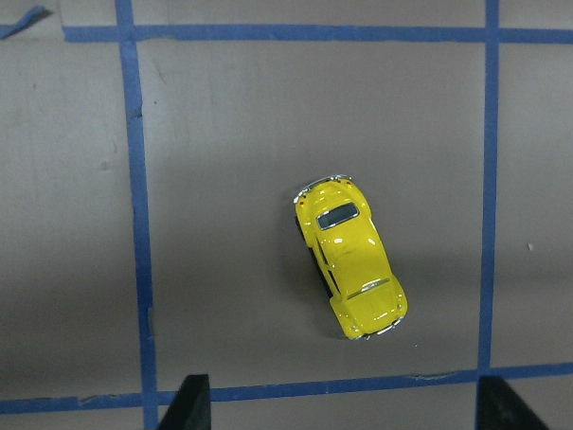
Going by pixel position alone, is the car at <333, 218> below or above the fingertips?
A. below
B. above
B
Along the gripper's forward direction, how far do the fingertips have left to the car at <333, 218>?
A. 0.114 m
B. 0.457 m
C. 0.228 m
A
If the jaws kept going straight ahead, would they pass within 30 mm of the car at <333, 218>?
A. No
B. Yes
A
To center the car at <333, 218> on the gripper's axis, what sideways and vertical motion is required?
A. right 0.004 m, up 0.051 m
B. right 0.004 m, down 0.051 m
A
